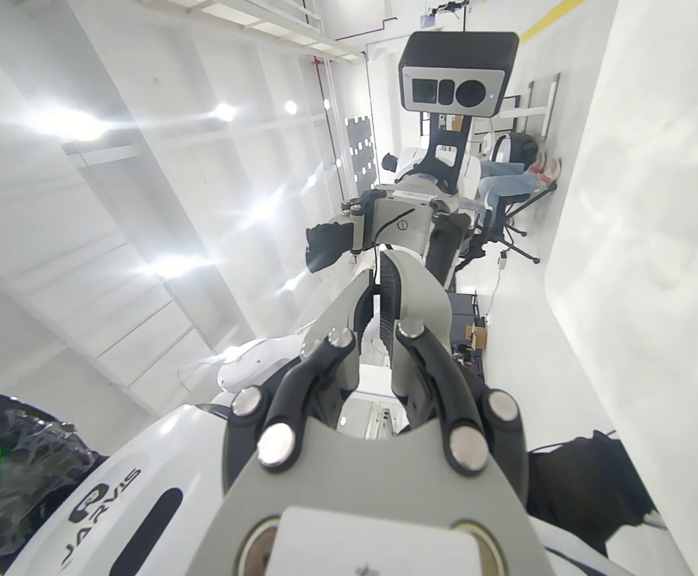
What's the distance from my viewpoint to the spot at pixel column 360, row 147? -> 19.5 ft.
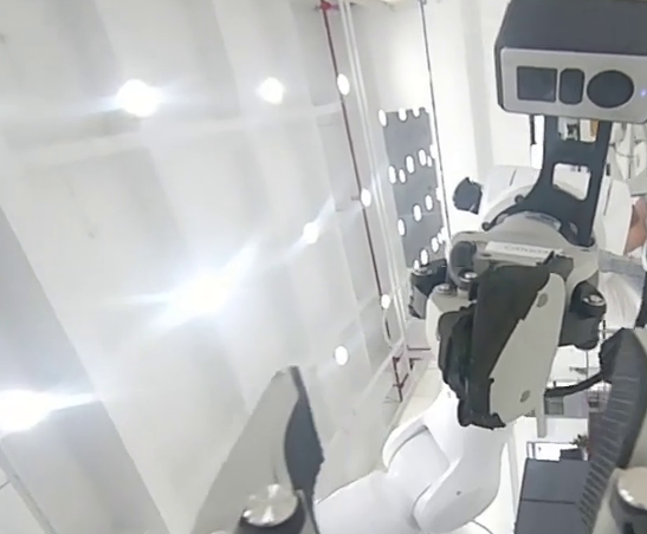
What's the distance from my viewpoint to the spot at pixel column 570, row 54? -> 0.6 ft.
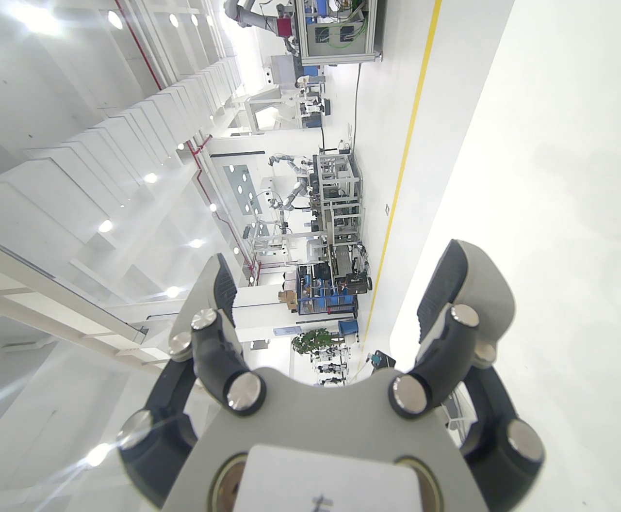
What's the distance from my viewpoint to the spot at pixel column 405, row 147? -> 7.1 ft.
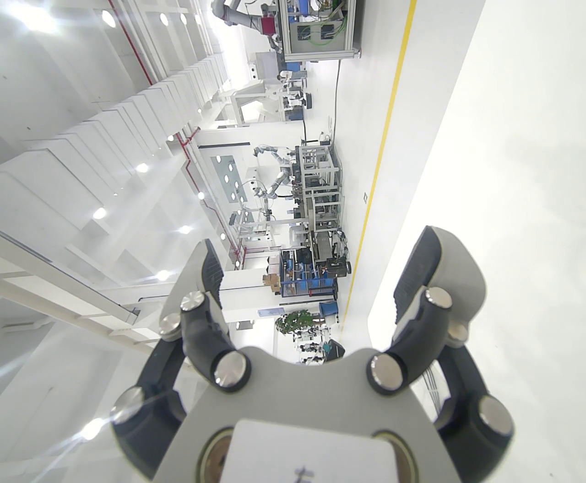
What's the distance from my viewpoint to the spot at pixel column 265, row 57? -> 13.7 ft.
